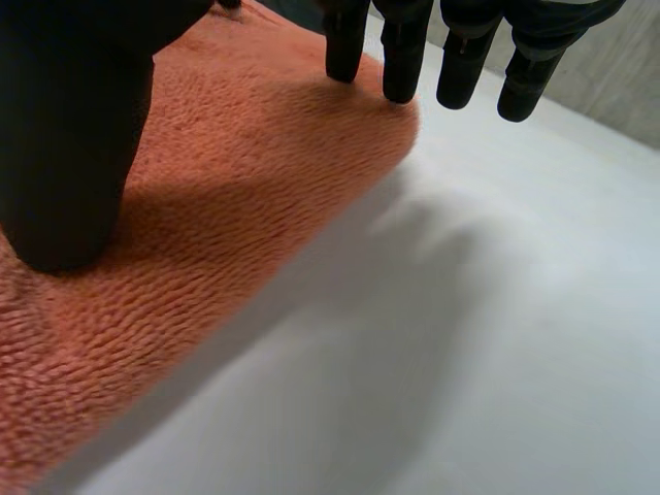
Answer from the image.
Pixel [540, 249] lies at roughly 21.5 centimeters from the camera.
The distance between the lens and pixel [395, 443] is 11.4 centimeters.
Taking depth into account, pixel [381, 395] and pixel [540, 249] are 14.0 centimeters apart.
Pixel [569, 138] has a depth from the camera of 41.0 centimeters.
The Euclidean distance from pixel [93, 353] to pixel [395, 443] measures 8.2 centimeters.
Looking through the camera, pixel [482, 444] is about 11.9 centimeters away.
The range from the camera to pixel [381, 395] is 12.5 centimeters.
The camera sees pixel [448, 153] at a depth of 28.9 centimeters.
